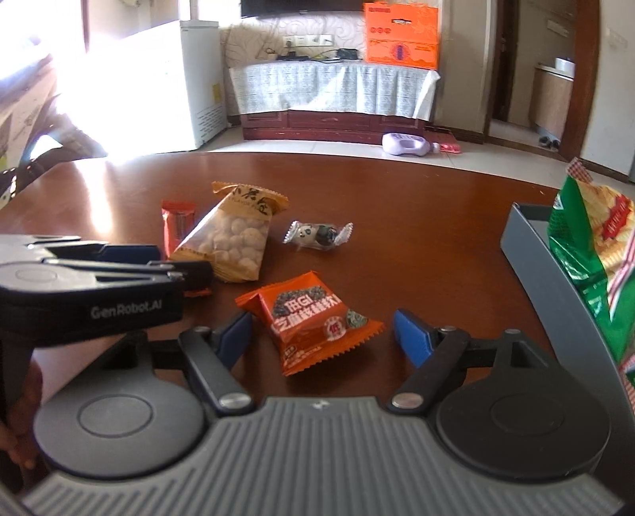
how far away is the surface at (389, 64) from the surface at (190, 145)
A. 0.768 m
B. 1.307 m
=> B
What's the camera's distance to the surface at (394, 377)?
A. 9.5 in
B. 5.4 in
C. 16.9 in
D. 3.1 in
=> B
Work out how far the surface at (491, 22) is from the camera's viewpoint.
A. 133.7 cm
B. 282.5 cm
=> A
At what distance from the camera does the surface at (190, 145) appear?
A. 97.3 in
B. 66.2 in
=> B
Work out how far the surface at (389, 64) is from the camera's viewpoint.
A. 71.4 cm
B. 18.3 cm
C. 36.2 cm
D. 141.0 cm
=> D
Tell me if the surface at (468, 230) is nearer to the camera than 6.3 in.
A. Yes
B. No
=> B
